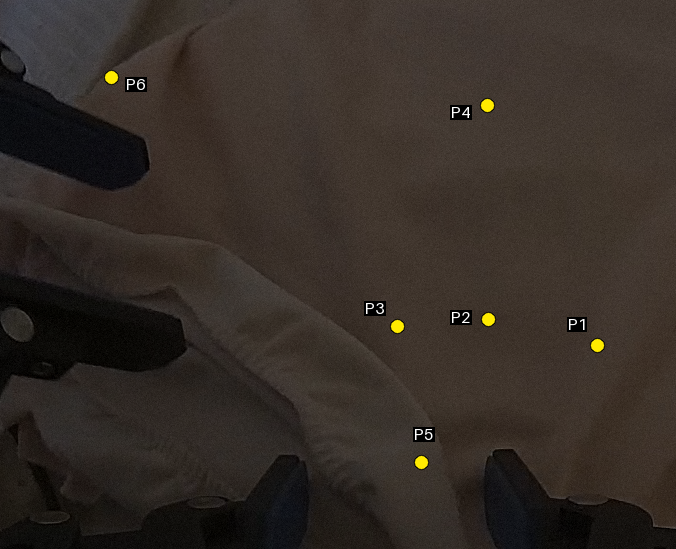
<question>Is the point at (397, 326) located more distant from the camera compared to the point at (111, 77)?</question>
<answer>No</answer>
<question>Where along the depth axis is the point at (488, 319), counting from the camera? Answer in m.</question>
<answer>0.18 meters or so.</answer>
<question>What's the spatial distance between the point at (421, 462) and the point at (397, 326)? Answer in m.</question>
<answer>Roughly 0.04 meters in a straight line.</answer>
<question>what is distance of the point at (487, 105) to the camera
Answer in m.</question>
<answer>The point at (487, 105) sits about 0.20 meters away.</answer>
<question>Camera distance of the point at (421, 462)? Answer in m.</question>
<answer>The point at (421, 462) sits about 0.16 meters away.</answer>
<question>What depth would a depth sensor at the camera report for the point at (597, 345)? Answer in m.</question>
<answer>0.17 meters or so.</answer>
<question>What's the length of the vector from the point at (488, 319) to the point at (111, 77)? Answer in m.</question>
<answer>0.15 meters or so.</answer>
